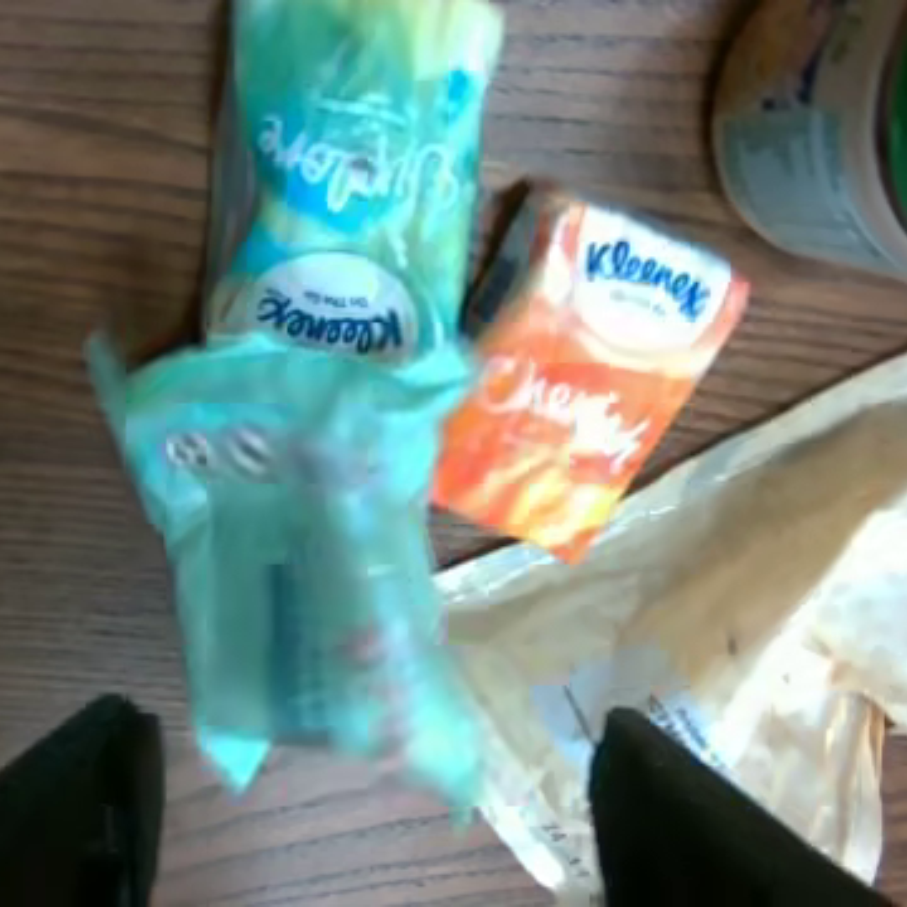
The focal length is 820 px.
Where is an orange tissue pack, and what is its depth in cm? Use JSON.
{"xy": [585, 379], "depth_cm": 17.3}
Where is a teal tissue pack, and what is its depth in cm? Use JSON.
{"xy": [346, 175], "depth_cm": 15.5}
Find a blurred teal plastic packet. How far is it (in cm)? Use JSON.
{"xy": [293, 568], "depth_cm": 15.4}
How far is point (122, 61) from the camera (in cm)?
17.3
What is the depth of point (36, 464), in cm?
20.0
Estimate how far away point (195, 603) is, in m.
0.160
